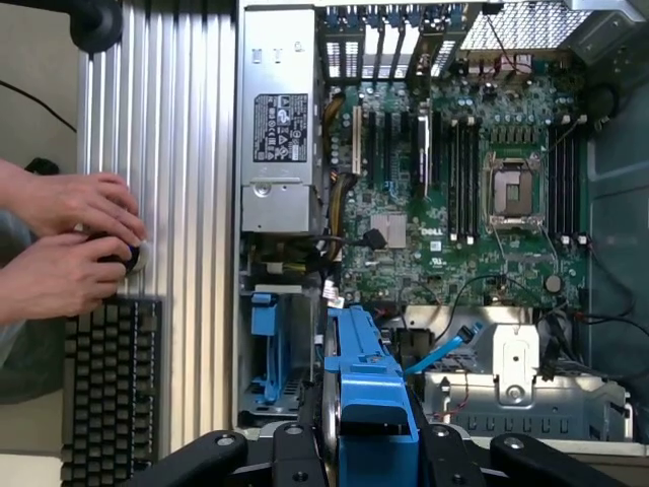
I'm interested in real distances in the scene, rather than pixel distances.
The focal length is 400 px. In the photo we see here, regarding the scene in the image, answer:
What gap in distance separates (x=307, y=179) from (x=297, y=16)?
0.503 feet

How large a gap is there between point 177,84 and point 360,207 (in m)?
0.311

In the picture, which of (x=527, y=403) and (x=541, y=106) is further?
(x=541, y=106)

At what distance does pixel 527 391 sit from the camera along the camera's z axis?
0.420m

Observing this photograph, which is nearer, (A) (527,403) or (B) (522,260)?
(A) (527,403)

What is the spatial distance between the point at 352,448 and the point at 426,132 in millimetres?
401

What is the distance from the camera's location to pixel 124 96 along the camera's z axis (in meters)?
0.561

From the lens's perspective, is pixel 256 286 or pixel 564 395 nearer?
pixel 256 286

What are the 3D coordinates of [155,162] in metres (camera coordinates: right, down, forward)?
(-0.236, -0.120, 0.557)

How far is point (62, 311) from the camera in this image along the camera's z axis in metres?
0.451

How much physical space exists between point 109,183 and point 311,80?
1.033ft

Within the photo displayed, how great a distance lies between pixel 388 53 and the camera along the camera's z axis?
44.6 centimetres

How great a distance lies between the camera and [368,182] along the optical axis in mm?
515

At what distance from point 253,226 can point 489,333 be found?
0.914ft

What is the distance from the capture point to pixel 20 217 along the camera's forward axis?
48.1cm

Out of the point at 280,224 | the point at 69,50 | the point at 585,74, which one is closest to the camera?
the point at 280,224

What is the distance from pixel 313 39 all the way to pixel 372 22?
67 mm

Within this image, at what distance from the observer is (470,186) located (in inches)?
19.78

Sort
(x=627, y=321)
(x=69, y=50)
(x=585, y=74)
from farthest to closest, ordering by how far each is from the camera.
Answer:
(x=69, y=50) > (x=585, y=74) > (x=627, y=321)

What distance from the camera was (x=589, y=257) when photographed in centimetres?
49.0

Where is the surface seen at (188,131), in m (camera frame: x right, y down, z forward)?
(-0.189, -0.163, 0.554)

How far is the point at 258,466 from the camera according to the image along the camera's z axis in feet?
0.306

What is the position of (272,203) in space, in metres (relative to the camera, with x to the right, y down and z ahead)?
(-0.048, -0.042, 0.374)
